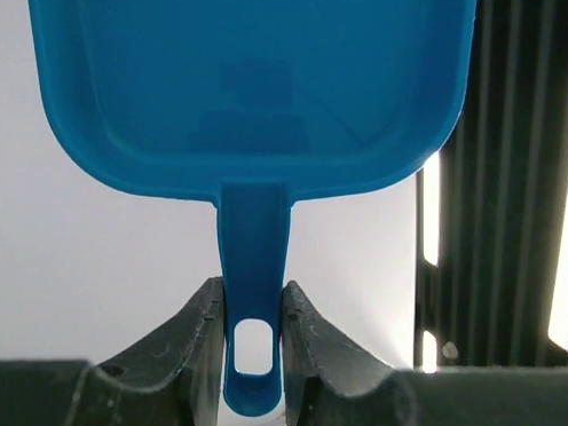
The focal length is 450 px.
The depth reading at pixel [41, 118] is 62.4 centimetres.
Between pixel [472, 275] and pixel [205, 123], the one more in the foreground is pixel [205, 123].
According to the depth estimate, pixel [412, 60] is 13.8 centimetres from the camera.
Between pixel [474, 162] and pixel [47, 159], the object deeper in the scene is pixel [474, 162].
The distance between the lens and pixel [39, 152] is 63.5 centimetres.
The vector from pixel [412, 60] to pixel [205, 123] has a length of 6.6 centimetres.
